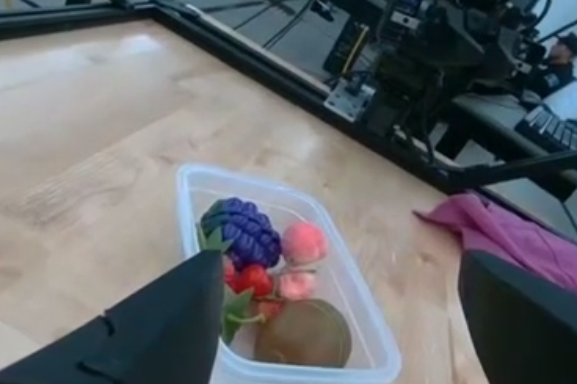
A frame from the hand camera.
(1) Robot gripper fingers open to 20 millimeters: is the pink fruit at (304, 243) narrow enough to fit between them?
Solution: No
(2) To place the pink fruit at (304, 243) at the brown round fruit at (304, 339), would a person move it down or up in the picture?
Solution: Down
